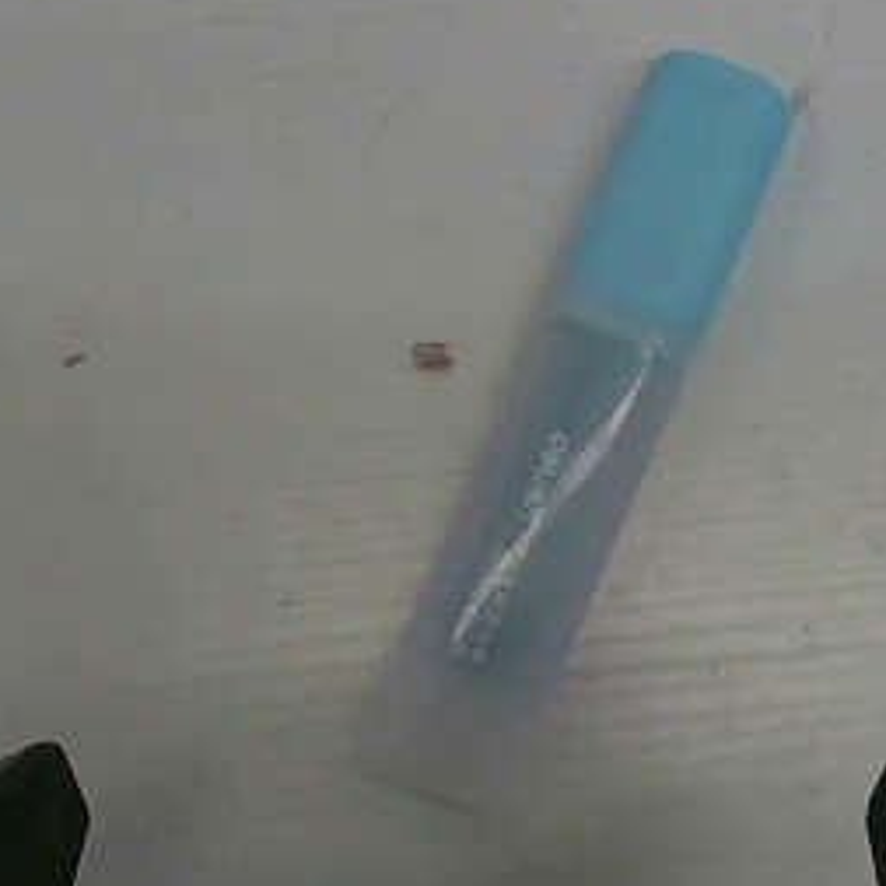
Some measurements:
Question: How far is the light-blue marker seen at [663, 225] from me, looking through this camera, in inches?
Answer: I'd estimate 8.0 in.

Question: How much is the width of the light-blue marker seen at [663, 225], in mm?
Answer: I'd put it at 21 mm.

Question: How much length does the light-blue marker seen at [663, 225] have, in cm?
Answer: around 11.8 cm

